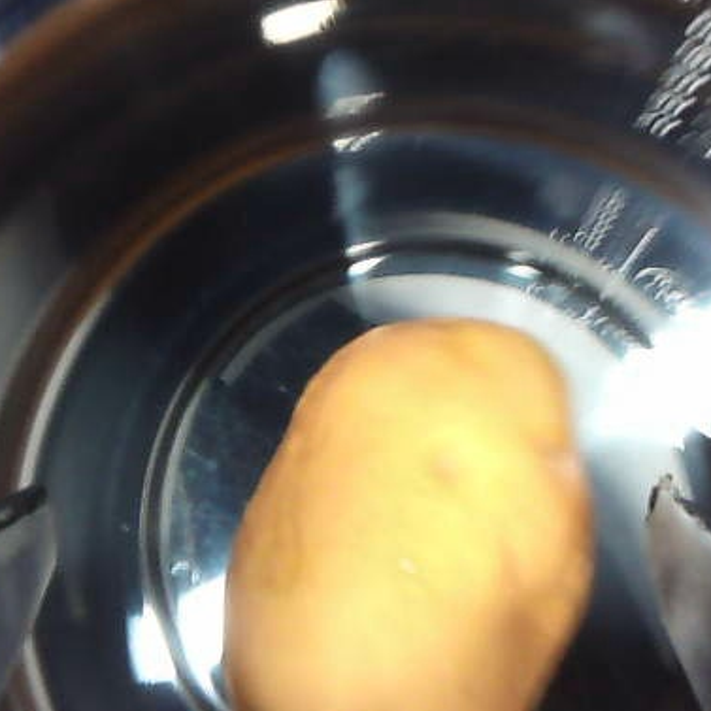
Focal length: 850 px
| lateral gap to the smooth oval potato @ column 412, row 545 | 0.9 cm to the right |
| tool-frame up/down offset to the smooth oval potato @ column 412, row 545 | 0.4 cm down |
